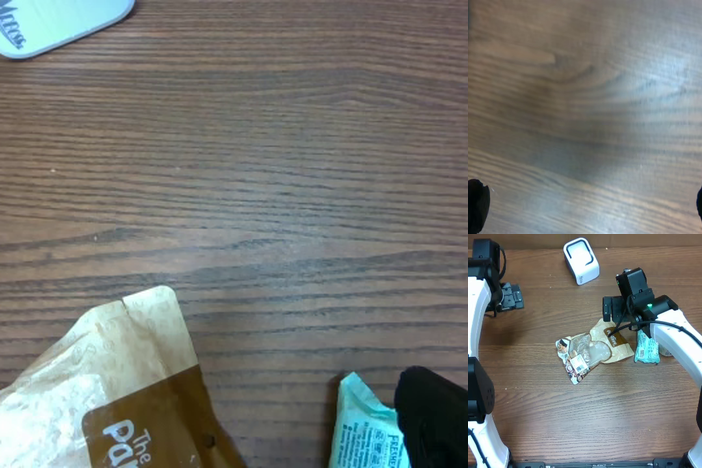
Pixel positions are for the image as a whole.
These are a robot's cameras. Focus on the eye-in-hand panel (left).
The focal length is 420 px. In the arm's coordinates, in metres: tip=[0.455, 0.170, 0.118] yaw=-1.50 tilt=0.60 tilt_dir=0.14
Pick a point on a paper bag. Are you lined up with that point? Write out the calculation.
Paper bag: at (134, 389)
Going straight down, the gripper lands at: (207, 341)
Offset right in the picture ≈ -0.033 m
Offset up in the picture ≈ -0.020 m
Picture right, in the arm's axes = (cos(yaw), sin(yaw)) = (cos(-1.50), sin(-1.50)) = (0.071, -0.997)
Picture up, in the arm's axes = (-sin(yaw), cos(yaw)) = (0.997, 0.071)
Move = offset right × picture right + offset up × picture up = -0.033 × (0.071, -0.997) + (-0.020) × (0.997, 0.071) = (-0.022, 0.031) m
New position = tip + move = (0.455, 0.170) + (-0.022, 0.031) = (0.433, 0.201) m
Length of the move = √((-0.022)² + 0.031²) = 0.038 m
Lined up (within 0.02 m)? 0.038 ≥ 0.02, so no
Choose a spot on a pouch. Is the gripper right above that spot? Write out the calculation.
Pouch: at (363, 435)
Going straight down, the gripper lands at: (207, 341)
Offset right in the picture ≈ 0.068 m
Offset up in the picture ≈ -0.036 m
Picture right, in the arm's axes = (cos(yaw), sin(yaw)) = (cos(-1.50), sin(-1.50)) = (0.071, -0.997)
Picture up, in the arm's axes = (-sin(yaw), cos(yaw)) = (0.997, 0.071)
Move = offset right × picture right + offset up × picture up = 0.068 × (0.071, -0.997) + (-0.036) × (0.997, 0.071) = (-0.031, -0.070) m
New position = tip + move = (0.455, 0.170) + (-0.031, -0.070) = (0.424, 0.100) m
Length of the move = √((-0.031)² + (-0.070)²) = 0.077 m
Lined up (within 0.02 m)? 0.077 ≥ 0.02, so no
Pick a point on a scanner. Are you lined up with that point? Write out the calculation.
Scanner: at (43, 20)
Going straight down, the gripper lands at: (207, 341)
Offset right in the picture ≈ -0.091 m
Offset up in the picture ≈ 0.175 m
Picture right, in the arm's axes = (cos(yaw), sin(yaw)) = (cos(-1.50), sin(-1.50)) = (0.071, -0.997)
Picture up, in the arm's axes = (-sin(yaw), cos(yaw)) = (0.997, 0.071)
Move = offset right × picture right + offset up × picture up = -0.091 × (0.071, -0.997) + 0.175 × (0.997, 0.071) = (0.168, 0.103) m
New position = tip + move = (0.455, 0.170) + (0.168, 0.103) = (0.623, 0.273) m
Length of the move = √(0.168² + 0.103²) = 0.197 m
Lined up (within 0.02 m)? 0.197 ≥ 0.02, so no
